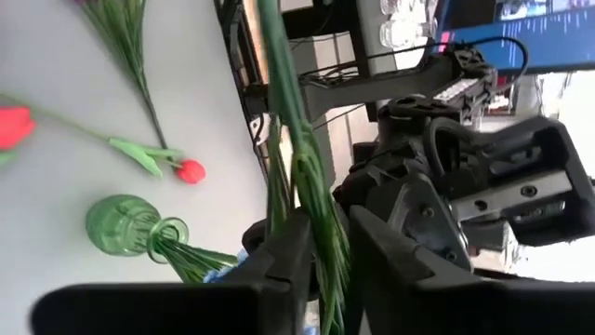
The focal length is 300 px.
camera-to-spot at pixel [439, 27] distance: 81.9 centimeters
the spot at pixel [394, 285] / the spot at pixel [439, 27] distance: 92.6 centimeters
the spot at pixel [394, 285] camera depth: 7.3 centimeters
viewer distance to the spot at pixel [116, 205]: 35.8 centimeters
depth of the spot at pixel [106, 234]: 34.3 centimeters
